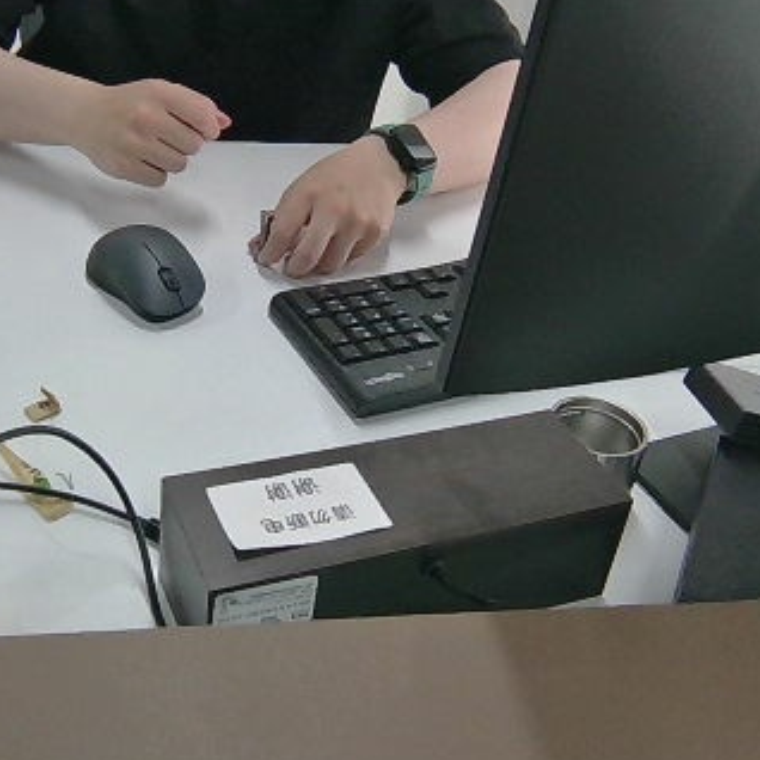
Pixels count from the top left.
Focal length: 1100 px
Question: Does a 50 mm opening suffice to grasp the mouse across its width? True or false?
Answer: False.

